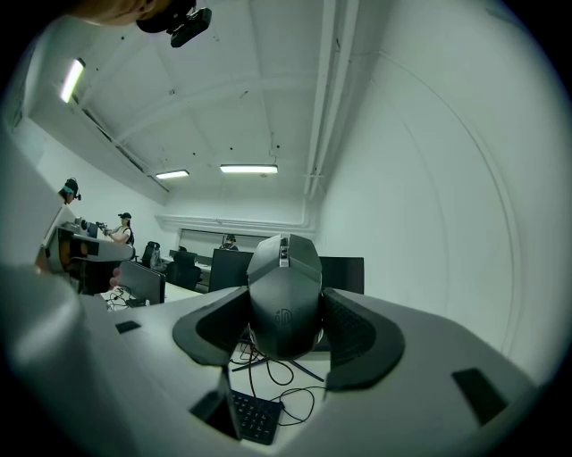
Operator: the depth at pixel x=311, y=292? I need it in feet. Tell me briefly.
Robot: Depth: 0.3 feet.
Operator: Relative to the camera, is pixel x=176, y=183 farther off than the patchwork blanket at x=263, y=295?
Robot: I don't see the patchwork blanket anywhere in the frame.
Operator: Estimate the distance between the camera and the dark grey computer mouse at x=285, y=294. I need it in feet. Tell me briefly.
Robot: Maybe 0.3 feet.
